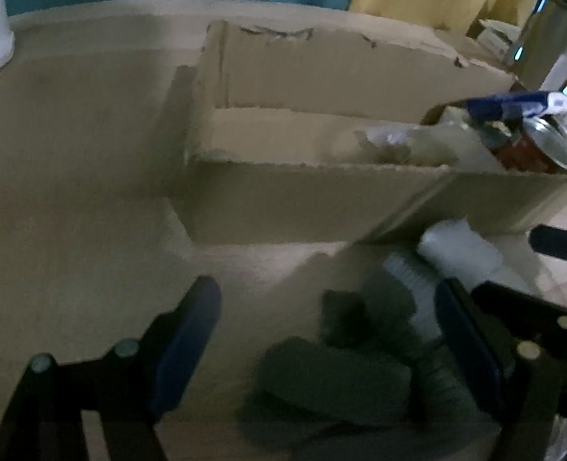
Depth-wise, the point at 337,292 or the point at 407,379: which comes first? point at 407,379
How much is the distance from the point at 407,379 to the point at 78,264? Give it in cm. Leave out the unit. 16.4
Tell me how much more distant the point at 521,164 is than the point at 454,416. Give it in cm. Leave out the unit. 6.6
